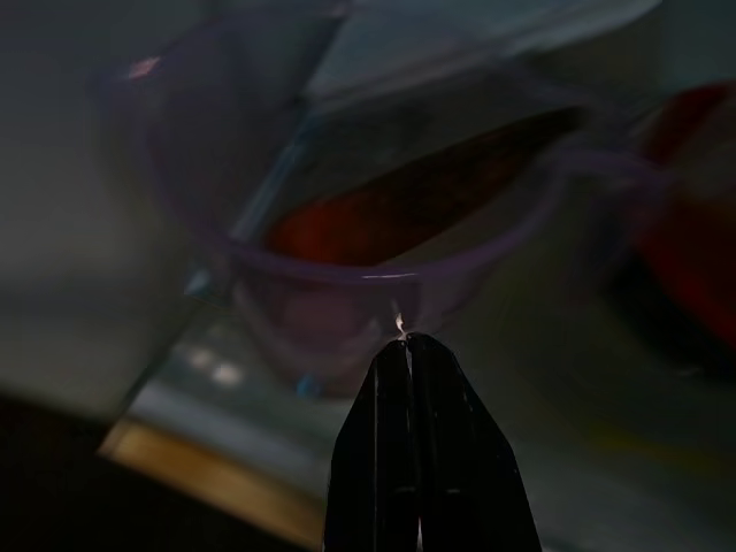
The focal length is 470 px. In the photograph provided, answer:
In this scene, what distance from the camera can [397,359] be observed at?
92mm

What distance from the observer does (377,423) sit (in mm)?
76

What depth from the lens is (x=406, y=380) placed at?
0.086 m

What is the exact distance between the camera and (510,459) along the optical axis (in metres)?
0.069
